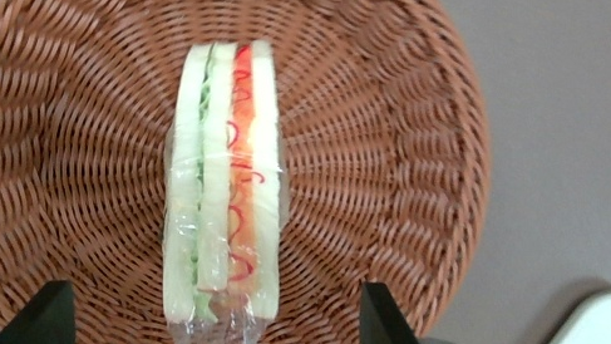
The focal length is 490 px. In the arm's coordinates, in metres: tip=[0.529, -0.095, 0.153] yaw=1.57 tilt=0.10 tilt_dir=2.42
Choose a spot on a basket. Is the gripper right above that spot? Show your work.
Basket: pixel (53, 141)
Where the gripper would land: (221, 251)
Offset right in the picture ≈ -0.101 m
Offset up in the picture ≈ 0.037 m
Picture right, in the arm's axes = (cos(yaw), sin(yaw)) = (cos(1.57), sin(1.57)) = (0.001, 1.000)
Picture up, in the arm's axes = (-sin(yaw), cos(yaw)) = (-1.000, 0.001)
Move = offset right × picture right + offset up × picture up = -0.101 × (0.001, 1.000) + 0.037 × (-1.000, 0.001) = (-0.037, -0.101) m
Target = tip + move = (0.529, -0.095) + (-0.037, -0.101) = (0.492, -0.196) m
Distance to move = √((-0.037)² + (-0.101)²) = 0.108 m
Lined up (within 0.02 m)? 0.108 ≥ 0.02, so no
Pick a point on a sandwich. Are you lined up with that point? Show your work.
Sandwich: pixel (226, 191)
Where the gripper would land: (221, 251)
Offset right in the picture ≈ 0.003 m
Offset up in the picture ≈ 0.021 m
Picture right, in the arm's axes = (cos(yaw), sin(yaw)) = (cos(1.57), sin(1.57)) = (0.001, 1.000)
Picture up, in the arm's axes = (-sin(yaw), cos(yaw)) = (-1.000, 0.001)
Move = offset right × picture right + offset up × picture up = 0.003 × (0.001, 1.000) + 0.021 × (-1.000, 0.001) = (-0.021, 0.003) m
Target = tip + move = (0.529, -0.095) + (-0.021, 0.003) = (0.508, -0.092) m
Distance to move = √((-0.021)² + 0.003²) = 0.021 m
Lined up (within 0.02 m)? 0.021 ≥ 0.02, so no
